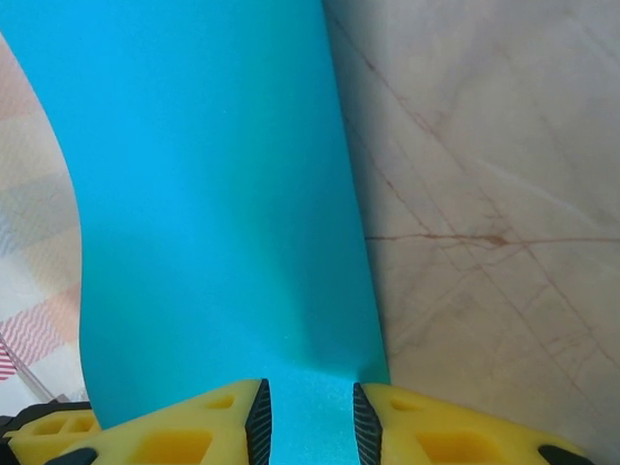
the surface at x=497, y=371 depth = 3in
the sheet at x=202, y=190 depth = 3in
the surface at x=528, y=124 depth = 2in
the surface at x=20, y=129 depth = 6in
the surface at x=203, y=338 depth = 4in
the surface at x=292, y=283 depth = 3in
